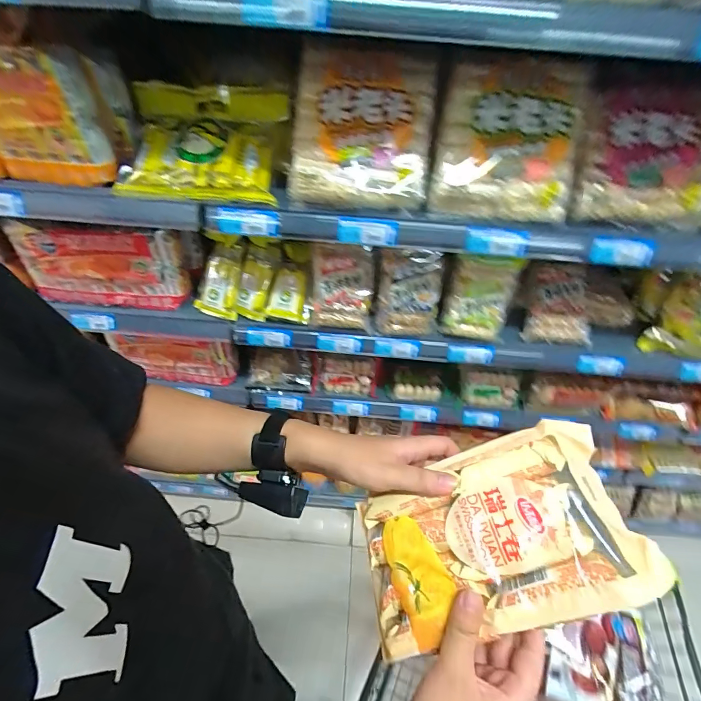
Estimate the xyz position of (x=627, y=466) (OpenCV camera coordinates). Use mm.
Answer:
(875, 366, 1162)

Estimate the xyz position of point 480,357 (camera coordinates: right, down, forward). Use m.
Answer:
(0.292, 0.016, 0.828)

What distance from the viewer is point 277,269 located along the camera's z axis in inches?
32.61

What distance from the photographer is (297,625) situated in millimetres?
1236

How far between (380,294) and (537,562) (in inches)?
22.54

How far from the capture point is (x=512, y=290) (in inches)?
28.97

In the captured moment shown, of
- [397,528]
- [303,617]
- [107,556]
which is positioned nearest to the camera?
[107,556]

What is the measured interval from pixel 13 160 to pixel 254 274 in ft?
1.453

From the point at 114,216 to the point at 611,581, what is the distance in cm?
81.9

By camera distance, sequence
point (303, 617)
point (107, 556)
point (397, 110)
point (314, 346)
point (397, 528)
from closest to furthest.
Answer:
point (107, 556) < point (397, 528) < point (397, 110) < point (314, 346) < point (303, 617)

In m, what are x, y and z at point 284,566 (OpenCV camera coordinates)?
(-0.244, 0.793, 1.347)

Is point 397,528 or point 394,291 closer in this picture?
point 397,528

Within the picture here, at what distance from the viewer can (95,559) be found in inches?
9.34

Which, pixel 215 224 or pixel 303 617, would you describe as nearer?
pixel 215 224

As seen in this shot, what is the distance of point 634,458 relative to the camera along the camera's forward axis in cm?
116.1

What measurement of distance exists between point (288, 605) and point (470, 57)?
155.0 cm

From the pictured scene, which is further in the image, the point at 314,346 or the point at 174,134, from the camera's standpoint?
the point at 314,346

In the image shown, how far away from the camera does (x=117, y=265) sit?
778 millimetres

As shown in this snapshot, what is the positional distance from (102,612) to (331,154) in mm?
623

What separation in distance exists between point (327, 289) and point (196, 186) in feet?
0.982

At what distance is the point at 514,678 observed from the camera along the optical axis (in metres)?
0.274

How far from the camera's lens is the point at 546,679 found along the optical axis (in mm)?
560

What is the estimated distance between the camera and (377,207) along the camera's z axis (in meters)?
0.617
